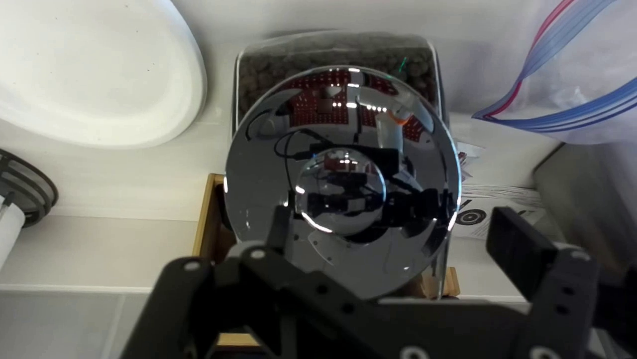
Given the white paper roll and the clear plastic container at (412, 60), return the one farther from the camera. The white paper roll
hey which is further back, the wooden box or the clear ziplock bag The wooden box
